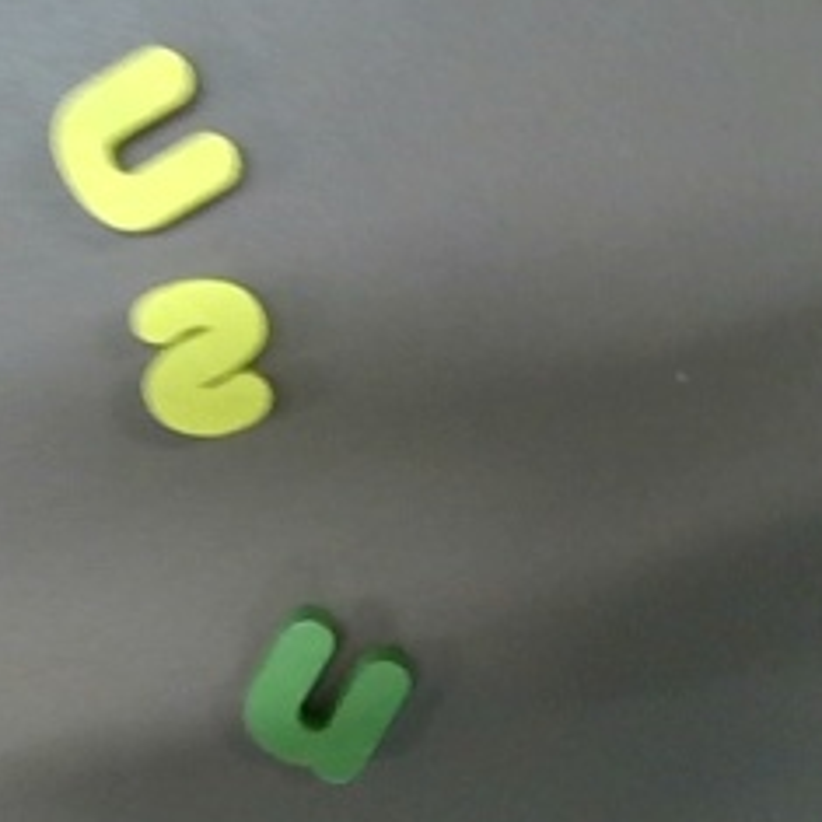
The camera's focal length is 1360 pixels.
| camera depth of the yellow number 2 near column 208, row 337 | 8.3 inches. |
